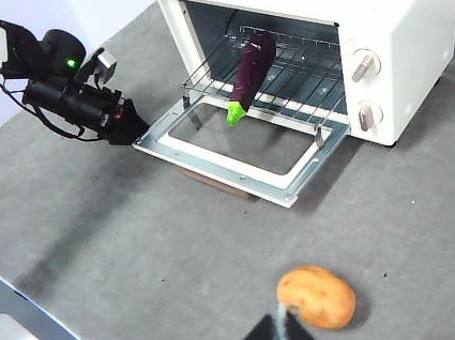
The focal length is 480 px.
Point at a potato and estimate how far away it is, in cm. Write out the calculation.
Location: (313, 293)
Opposite edges: (285, 274), (350, 318)
Apparent span = √((350 − 285)² + (318 − 274)²) = 78 px
Physical span ≈ 8.6 cm
Distance = focal length × physical span ÷ apparent span = 480 × 8.6 ÷ 78 = 52.9 cm
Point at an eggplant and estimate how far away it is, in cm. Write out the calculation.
Location: (261, 47)
Opposite edges: (236, 75), (262, 83)
Apparent span = √((262 − 236)² + (83 − 75)²) = 27 px
Physical span ≈ 3.8 cm
Distance = focal length × physical span ÷ apparent span = 480 × 3.8 ÷ 27 = 67.6 cm
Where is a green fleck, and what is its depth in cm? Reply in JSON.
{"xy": [234, 113], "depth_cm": 65.4}
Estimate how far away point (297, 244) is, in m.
0.620
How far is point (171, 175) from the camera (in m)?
0.738
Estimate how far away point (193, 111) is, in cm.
79.3
